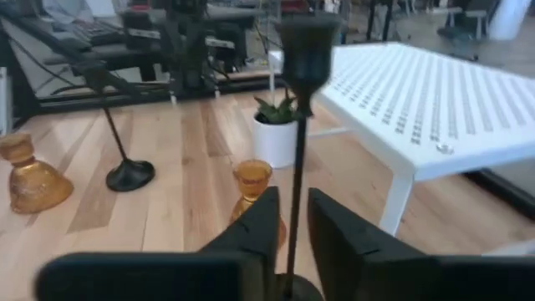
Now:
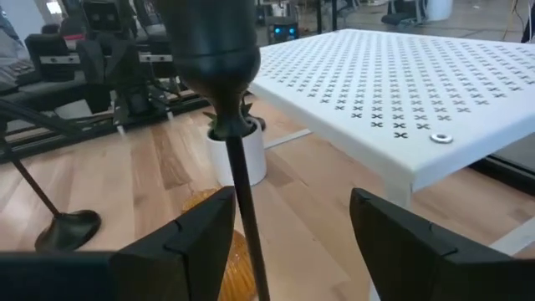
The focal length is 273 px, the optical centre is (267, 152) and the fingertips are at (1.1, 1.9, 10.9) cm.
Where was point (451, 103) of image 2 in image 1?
[464, 125]
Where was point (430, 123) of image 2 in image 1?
[440, 136]
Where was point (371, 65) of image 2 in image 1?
[407, 83]
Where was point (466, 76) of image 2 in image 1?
[486, 106]
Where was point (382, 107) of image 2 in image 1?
[407, 119]
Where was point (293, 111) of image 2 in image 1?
[334, 110]
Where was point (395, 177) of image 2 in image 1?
[403, 171]
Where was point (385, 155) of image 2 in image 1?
[399, 153]
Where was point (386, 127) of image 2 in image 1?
[406, 134]
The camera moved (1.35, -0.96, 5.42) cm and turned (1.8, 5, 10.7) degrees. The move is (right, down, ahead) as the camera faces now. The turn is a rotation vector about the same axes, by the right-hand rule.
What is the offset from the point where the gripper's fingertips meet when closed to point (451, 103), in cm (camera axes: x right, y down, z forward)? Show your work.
In image 1: (464, 125)
Lens distortion: small
With the camera's turn undone = (464, 125) rotated by (-1.8, -5, -10.7) degrees = (422, 103)
Shift in x = 422 - 451 = -29 px
Pixels from centre = 422 - 267 = 155 px
Depth = (focal length * move right - pixels from centre * move ahead) / shift = (273 * 1.35 - 155 * 5.42) / (-29) = (368.55 - 840.1) / (-29) = -471.55 / (-29) = 16.3 cm
Right of the camera = (x - centre x) * depth / focal length = (451 - 267) * 16.3 / 273 = 11.0 cm
Down from the camera = (y - centre y) * depth / focal length = (103 - 152) * 16.3 / 273 = -2.9 cm
Offset = (right, down, depth) - fingertips = (11.0, -2.9, 16.3) - (1.1, 1.9, 10.9) = (9.9, -4.8, 5.4) cm
Is that point where the fingertips would close? no
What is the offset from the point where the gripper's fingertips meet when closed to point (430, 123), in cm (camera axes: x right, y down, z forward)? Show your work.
In image 1: (440, 136)
Lens distortion: small
With the camera's turn undone = (440, 136) rotated by (-1.8, -5, -10.7) degrees = (403, 117)
Shift in x = 403 - 430 = -27 px
Pixels from centre = 403 - 267 = 136 px
Depth = (focal length * move right - pixels from centre * move ahead) / shift = (273 * 1.35 - 136 * 5.42) / (-27) = (368.55 - 737.12) / (-27) = -368.57 / (-27) = 13.7 cm
Right of the camera = (x - centre x) * depth / focal length = (430 - 267) * 13.7 / 273 = 8.2 cm
Down from the camera = (y - centre y) * depth / focal length = (123 - 152) * 13.7 / 273 = -1.5 cm
Offset = (right, down, depth) - fingertips = (8.2, -1.5, 13.7) - (1.1, 1.9, 10.9) = (7.1, -3.4, 2.8) cm
Is that point where the fingertips would close? no
